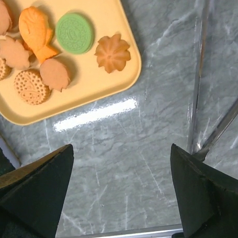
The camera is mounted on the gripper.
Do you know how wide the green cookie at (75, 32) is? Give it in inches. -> 1.8 inches
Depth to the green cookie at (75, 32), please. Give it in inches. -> 9.2 inches
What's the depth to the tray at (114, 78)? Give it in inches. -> 10.2 inches
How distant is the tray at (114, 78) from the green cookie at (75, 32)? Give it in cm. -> 6.9 centimeters
